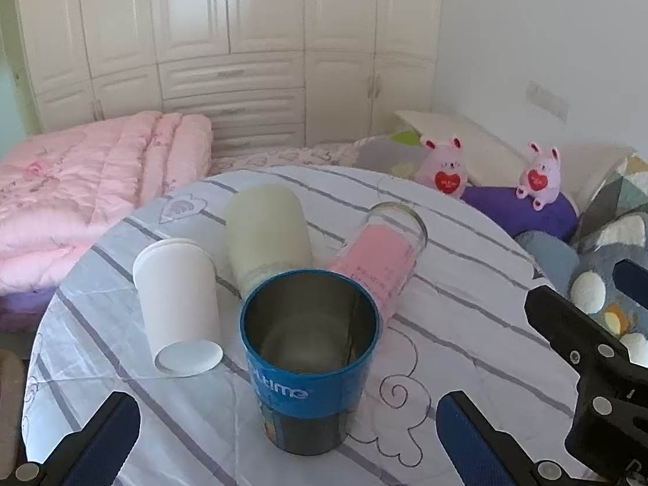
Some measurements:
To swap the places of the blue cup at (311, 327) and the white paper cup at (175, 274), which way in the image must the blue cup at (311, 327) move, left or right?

left

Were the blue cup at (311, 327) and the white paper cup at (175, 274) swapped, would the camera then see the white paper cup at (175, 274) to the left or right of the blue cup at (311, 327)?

right

